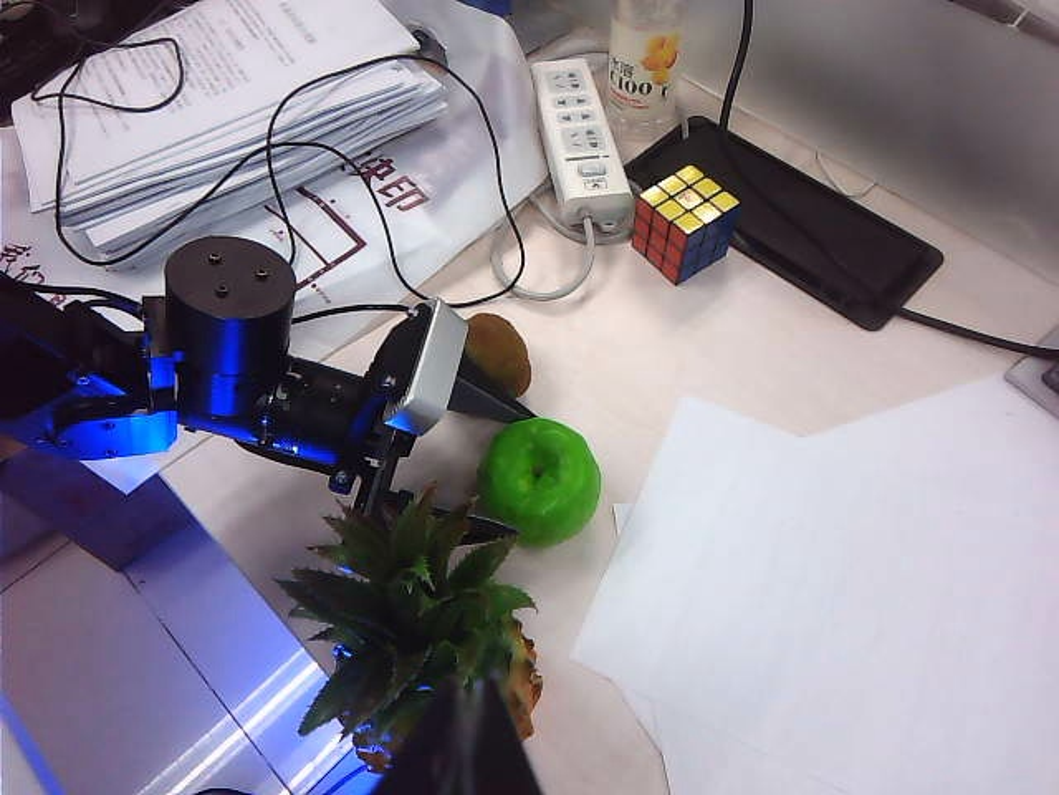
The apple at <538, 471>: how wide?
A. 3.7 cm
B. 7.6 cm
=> B.
